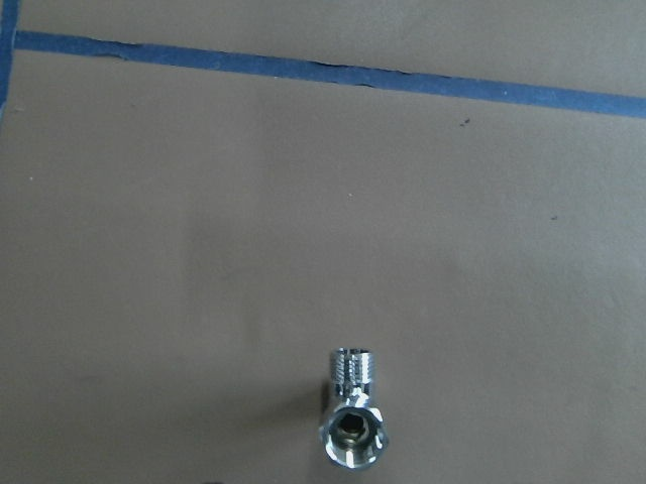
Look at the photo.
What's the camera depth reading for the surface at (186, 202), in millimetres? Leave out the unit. 237
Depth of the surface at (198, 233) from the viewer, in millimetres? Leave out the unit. 237
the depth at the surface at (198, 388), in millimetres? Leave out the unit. 236
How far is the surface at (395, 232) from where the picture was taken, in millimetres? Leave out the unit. 235
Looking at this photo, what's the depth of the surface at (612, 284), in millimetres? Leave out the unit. 231
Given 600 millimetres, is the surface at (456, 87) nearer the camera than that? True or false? True
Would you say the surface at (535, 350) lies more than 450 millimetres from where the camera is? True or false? False
